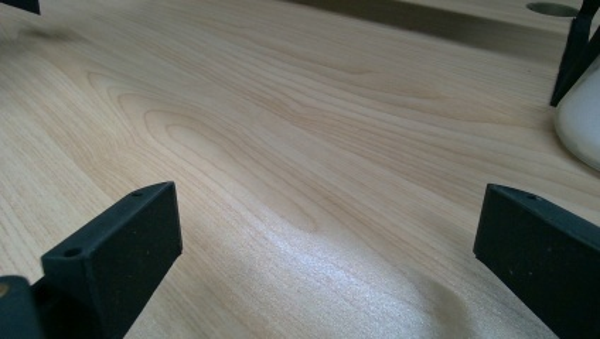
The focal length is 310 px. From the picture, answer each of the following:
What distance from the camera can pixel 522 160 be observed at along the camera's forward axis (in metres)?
0.240

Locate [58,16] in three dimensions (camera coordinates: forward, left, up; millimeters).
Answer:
(459, 362, 230)

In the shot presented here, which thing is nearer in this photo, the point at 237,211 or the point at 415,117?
the point at 237,211

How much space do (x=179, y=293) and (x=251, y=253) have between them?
4.3cm

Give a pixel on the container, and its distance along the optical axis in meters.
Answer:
(580, 119), 0.235 meters

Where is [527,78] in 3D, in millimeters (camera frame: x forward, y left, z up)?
(337, -251, 100)

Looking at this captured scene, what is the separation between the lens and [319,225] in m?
0.194

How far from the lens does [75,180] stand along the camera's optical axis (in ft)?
0.718

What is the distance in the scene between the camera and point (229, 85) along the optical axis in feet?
1.038

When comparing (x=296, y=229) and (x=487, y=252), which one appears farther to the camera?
(x=296, y=229)

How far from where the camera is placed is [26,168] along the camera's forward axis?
8.92 inches

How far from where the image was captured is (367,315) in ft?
0.508

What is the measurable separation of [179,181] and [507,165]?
0.246 m

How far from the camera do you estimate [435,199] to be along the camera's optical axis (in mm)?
210

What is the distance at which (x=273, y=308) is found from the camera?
0.157 meters

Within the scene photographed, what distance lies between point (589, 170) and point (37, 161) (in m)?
0.420

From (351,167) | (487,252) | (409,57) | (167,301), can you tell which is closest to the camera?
(487,252)

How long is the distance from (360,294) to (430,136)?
157mm
